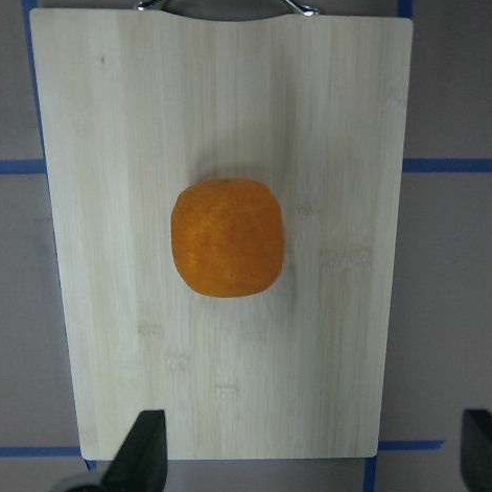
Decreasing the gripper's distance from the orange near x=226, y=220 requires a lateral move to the left.
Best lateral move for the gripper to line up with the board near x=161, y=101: left.
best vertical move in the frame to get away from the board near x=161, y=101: down
